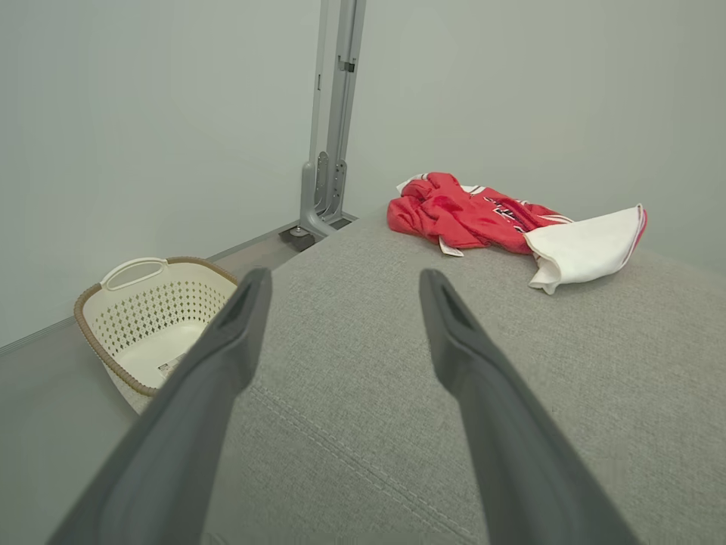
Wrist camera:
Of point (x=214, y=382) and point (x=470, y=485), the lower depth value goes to point (x=214, y=382).
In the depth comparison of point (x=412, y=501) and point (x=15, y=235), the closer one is point (x=412, y=501).
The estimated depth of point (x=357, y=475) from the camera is 20.6 centimetres.
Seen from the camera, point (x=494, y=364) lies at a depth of 8.0 centimetres.
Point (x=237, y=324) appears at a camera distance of 8.7 centimetres.
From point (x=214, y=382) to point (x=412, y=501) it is 16.8 centimetres.
